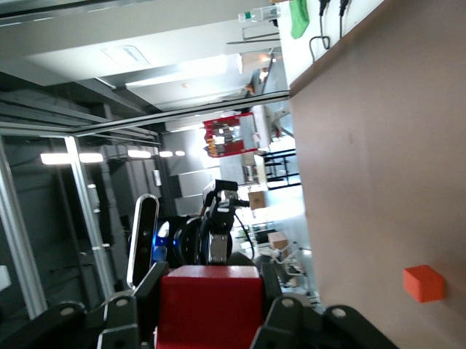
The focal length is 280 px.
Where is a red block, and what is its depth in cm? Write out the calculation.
Pixel: (423, 283)
Edges: (421, 265), (426, 301)
Size in pixels = sqrt((426 - 421)^2 + (301 - 265)^2) = 36 px
Actual size: about 6.9 cm
Distance = focal length * actual size / size in pixels = 280 * 6.9 / 36 = 53.7 cm
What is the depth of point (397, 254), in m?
0.70
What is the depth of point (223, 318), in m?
0.14
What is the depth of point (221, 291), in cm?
13.8
